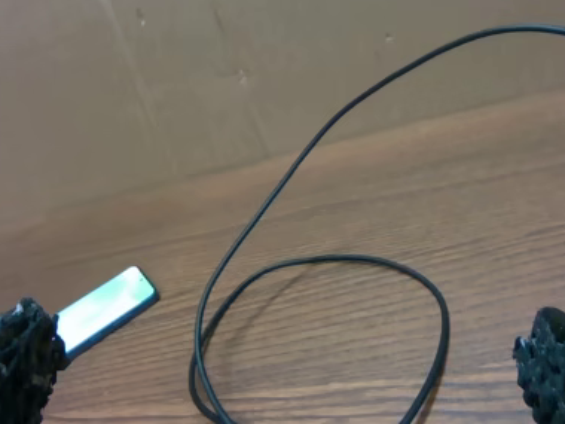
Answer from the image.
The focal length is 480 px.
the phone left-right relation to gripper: Left
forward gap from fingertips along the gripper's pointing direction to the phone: 0.287 metres
